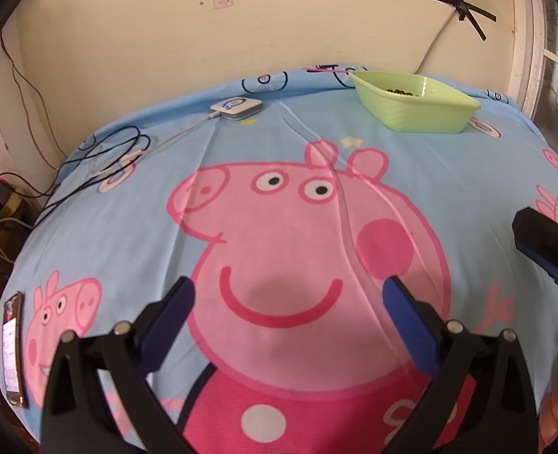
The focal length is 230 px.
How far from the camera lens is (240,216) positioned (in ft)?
0.587

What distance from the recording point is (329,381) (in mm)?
94

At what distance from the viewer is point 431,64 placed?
31.6 cm

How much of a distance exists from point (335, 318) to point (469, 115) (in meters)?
0.310

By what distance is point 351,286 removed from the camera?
12.8 cm

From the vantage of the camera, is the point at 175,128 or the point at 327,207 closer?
the point at 327,207

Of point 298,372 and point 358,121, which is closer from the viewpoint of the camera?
point 298,372

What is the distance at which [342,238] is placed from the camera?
5.96 inches

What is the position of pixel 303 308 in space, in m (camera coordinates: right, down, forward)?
(0.014, 0.046, 0.124)

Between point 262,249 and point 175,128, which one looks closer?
point 262,249

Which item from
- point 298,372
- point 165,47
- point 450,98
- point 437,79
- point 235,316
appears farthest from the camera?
point 437,79

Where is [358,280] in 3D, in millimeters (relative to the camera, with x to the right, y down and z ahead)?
(47, 32, 129)

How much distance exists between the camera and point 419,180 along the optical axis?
0.177 metres

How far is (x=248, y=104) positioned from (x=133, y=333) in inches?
13.64

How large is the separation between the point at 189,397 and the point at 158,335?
0.056m

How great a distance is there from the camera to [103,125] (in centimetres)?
36.7

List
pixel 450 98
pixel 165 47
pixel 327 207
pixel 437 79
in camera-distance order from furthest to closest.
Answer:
1. pixel 437 79
2. pixel 165 47
3. pixel 450 98
4. pixel 327 207

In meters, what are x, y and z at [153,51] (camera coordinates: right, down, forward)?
(-0.237, -0.319, 0.283)

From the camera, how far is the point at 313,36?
0.302 metres

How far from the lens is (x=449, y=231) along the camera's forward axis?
0.452ft

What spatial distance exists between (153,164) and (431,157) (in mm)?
339

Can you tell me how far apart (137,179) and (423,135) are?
36.7cm

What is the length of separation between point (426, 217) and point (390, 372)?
11.6 cm
